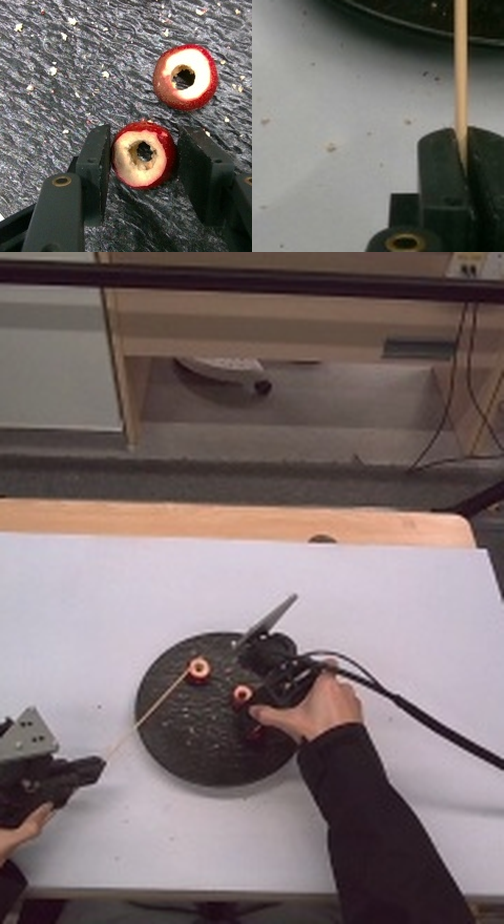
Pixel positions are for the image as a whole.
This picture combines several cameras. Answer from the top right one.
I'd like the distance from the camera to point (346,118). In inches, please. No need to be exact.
about 6in
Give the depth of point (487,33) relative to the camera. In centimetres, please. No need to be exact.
about 15cm
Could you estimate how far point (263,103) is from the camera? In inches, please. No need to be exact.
about 6in
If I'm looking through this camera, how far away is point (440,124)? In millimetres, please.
about 159mm
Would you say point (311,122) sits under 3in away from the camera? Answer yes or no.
no
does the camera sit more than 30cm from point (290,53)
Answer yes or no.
no
